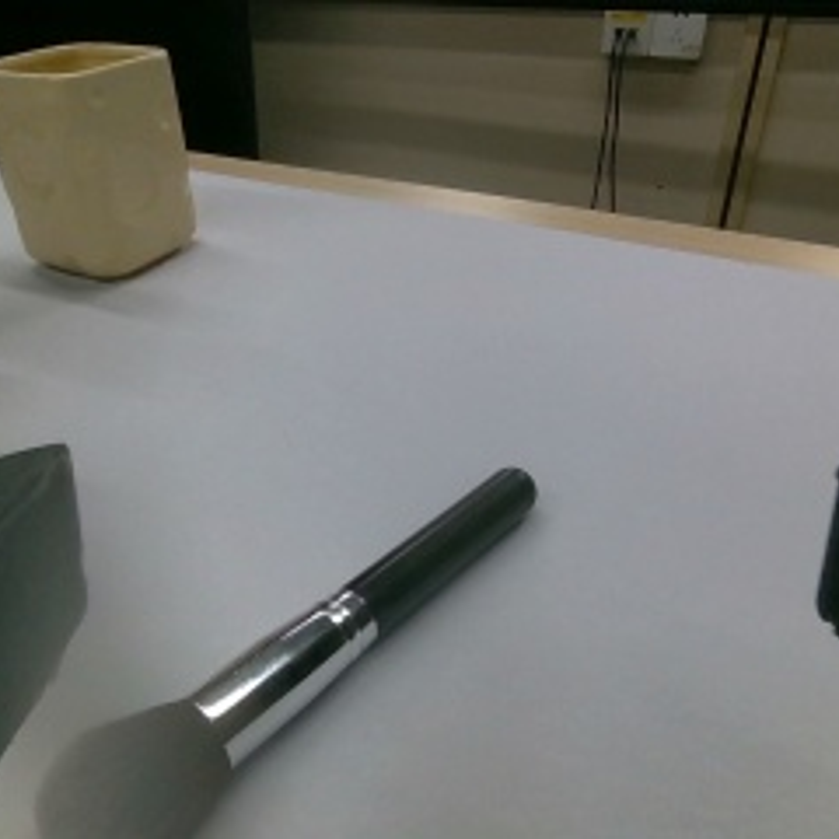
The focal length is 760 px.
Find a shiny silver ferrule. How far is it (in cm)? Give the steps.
Position in the image: (281, 672)
Opposite edges: (216, 728), (366, 603)
Span in the image = sqrt((366 - 216)^2 + (728 - 603)^2) = 195 px
Actual span: about 5.0 cm
Depth = focal length * actual span / span in the image = 760 * 5.0 / 195 = 19.5 cm
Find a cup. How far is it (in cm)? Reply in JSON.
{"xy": [78, 106], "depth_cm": 36.6}
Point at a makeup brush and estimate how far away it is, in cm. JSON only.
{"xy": [138, 781], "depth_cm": 16.8}
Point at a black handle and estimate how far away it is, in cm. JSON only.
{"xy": [400, 585], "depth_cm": 21.0}
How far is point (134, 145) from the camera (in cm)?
39.6
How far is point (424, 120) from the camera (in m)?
1.573
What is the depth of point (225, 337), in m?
0.362
